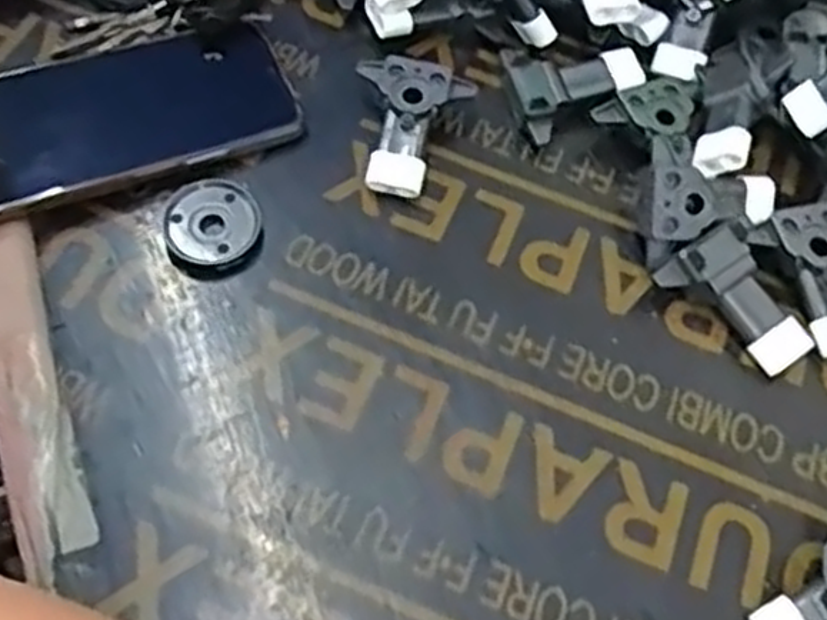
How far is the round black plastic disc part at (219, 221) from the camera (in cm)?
44.0
